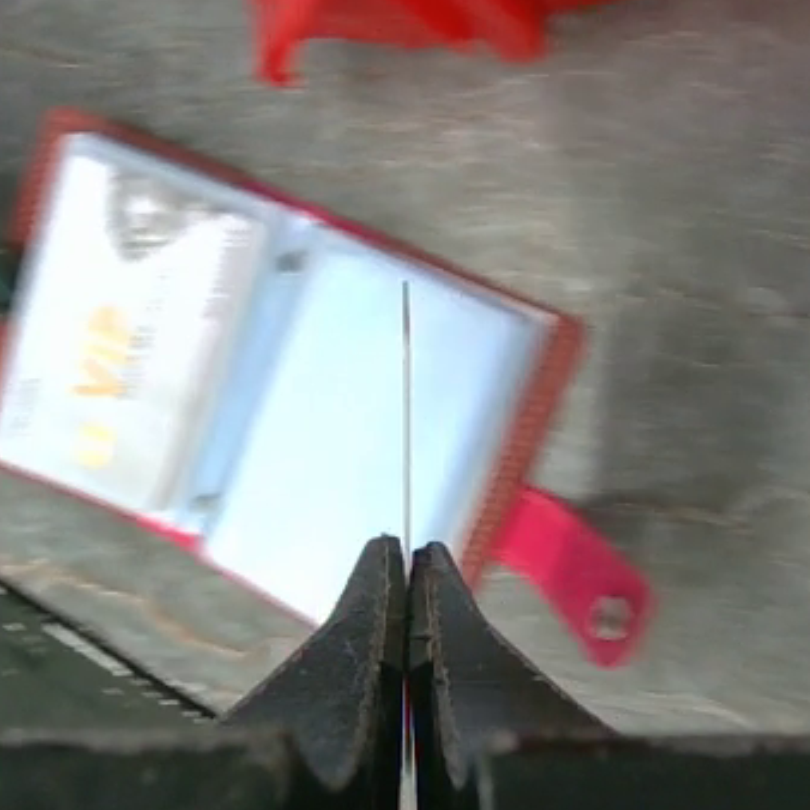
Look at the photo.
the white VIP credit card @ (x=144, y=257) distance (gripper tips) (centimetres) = 14
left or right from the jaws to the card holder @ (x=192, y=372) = left
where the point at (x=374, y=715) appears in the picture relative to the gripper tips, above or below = below
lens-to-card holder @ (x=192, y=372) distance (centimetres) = 26
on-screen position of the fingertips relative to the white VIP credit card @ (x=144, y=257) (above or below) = below
